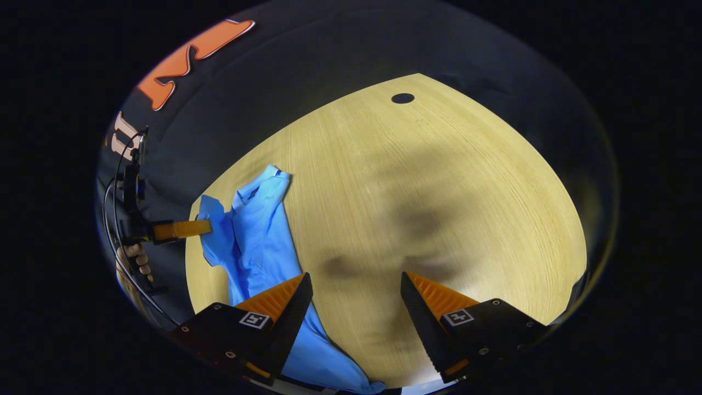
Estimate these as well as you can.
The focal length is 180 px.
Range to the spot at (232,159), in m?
0.496

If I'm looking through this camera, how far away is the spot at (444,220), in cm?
19.0

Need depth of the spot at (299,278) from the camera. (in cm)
13.2

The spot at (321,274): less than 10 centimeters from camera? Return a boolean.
False

